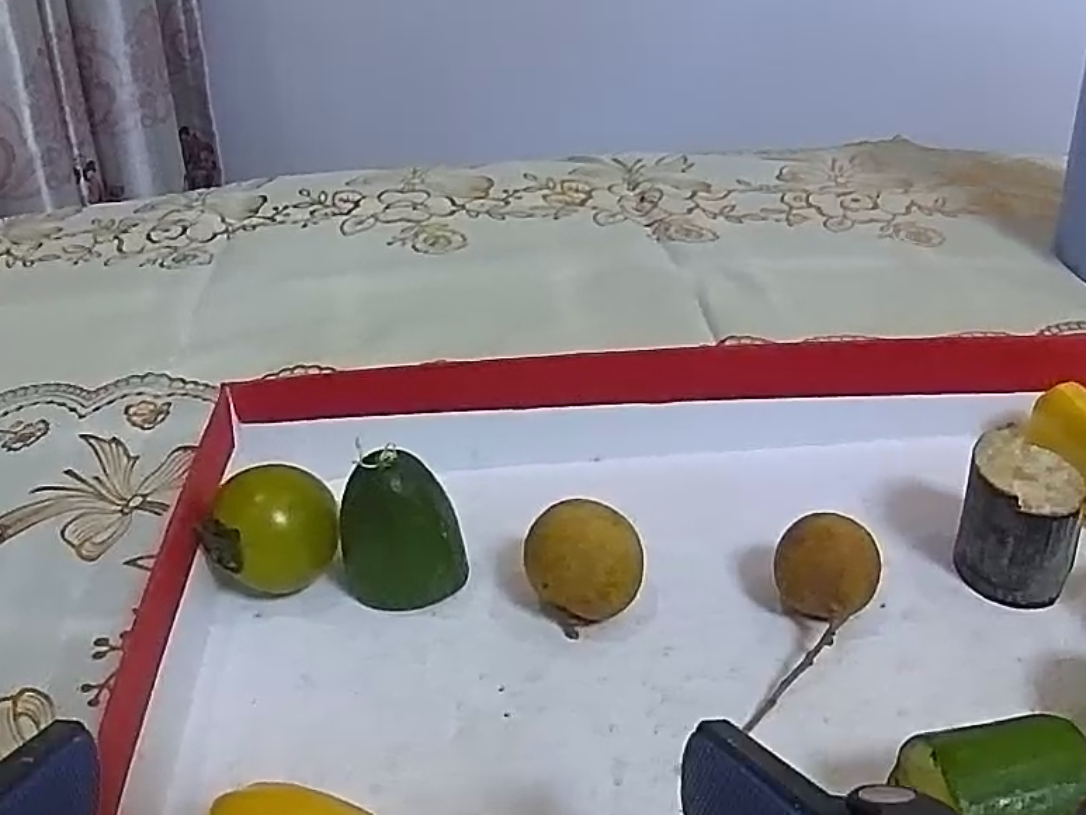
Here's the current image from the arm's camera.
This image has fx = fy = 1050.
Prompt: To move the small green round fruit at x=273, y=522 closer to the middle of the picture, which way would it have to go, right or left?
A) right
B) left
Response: A) right

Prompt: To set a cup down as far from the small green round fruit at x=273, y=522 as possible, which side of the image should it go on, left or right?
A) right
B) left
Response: A) right

